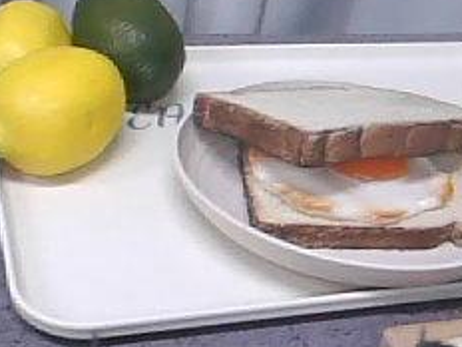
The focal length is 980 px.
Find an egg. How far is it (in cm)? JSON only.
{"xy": [371, 190], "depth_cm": 50.3}
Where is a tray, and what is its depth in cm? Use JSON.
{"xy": [110, 254], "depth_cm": 47.9}
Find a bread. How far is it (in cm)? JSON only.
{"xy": [309, 124], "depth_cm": 47.6}
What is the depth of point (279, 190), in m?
0.495
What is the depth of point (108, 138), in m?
0.532
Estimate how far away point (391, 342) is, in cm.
43.3
